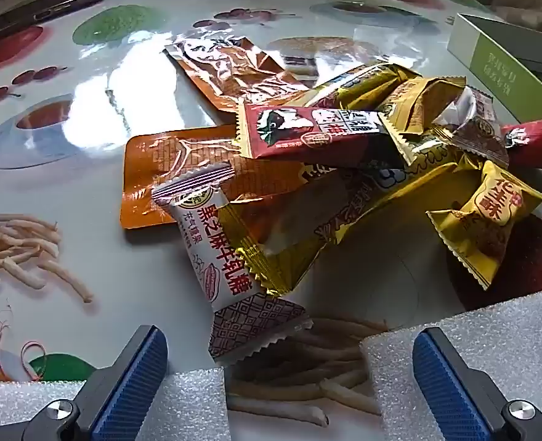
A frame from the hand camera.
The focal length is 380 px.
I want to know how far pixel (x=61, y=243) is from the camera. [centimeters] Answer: About 14.3 cm from the camera.
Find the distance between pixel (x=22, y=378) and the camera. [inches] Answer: Looks like 4.2 in.
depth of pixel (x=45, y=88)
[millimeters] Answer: About 217 mm.
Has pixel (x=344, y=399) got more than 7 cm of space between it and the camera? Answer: Yes.
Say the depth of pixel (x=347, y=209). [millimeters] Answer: Maybe 127 mm.
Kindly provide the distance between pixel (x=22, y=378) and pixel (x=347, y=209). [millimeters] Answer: Around 132 mm.
